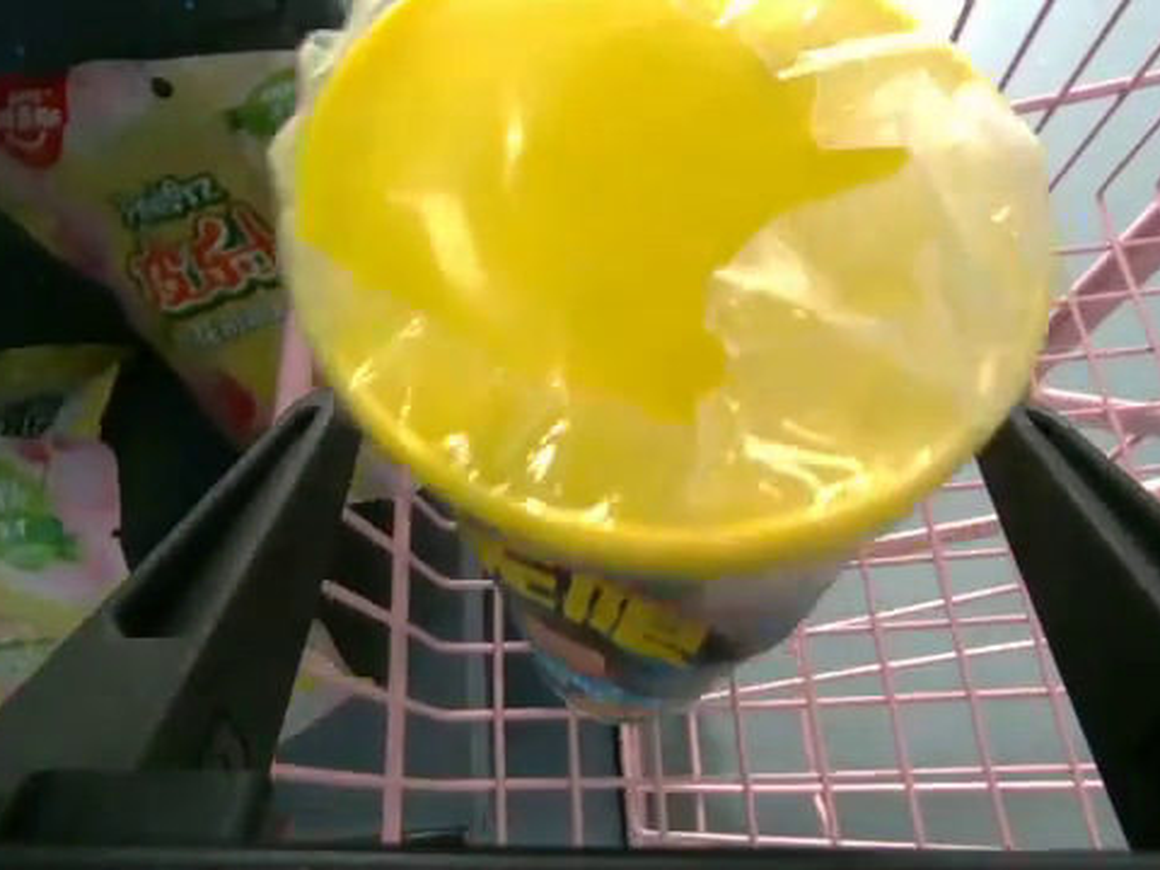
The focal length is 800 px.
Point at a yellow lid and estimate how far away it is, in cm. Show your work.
Location: (670, 257)
Edge pixels: (293, 287), (1047, 287)
Size in the image = 1047 - 293 = 754 px
Real size ≈ 6.6 cm
Depth = focal length * real size / size in the image = 800 * 6.6 / 754 = 7.0 cm
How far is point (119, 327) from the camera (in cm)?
45.8
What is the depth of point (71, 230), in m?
0.312
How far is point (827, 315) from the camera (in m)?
0.067
